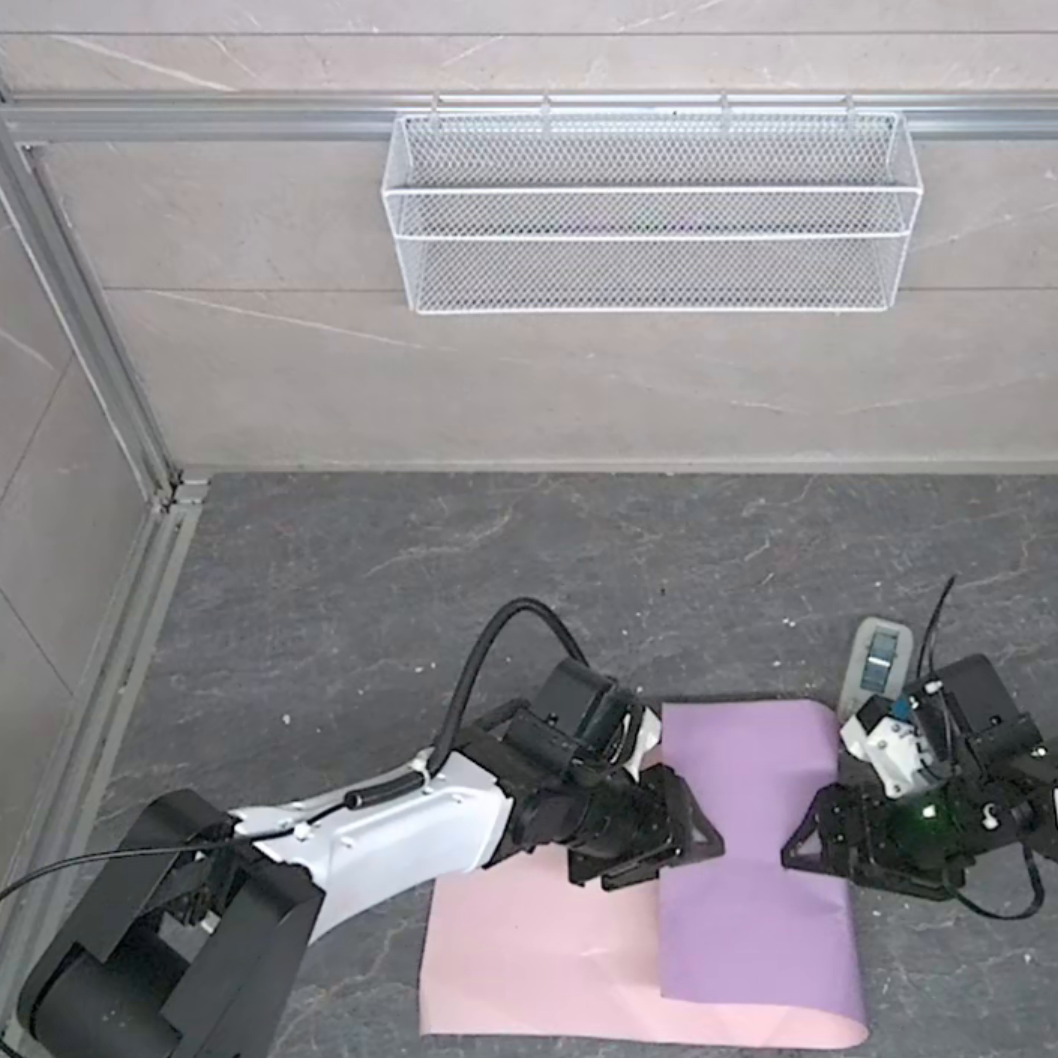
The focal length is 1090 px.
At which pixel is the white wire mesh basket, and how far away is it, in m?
(473, 231), 0.952 m
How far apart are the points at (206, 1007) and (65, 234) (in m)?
0.823
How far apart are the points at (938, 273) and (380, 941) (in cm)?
79.6
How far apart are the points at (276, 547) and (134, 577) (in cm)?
17.9
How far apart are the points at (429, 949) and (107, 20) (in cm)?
79.8
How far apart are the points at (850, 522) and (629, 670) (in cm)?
30.6
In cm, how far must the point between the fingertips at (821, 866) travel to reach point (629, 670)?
28.1
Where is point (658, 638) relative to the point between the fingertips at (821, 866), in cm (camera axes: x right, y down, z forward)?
-12.7, -16.9, 20.9
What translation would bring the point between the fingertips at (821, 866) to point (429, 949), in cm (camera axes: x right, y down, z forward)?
-31.7, 6.9, 0.9
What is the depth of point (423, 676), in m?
1.063
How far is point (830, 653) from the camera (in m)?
1.070
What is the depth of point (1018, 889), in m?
0.737
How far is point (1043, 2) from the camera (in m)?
0.875
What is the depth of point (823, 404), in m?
1.201
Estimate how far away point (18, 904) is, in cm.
96.5
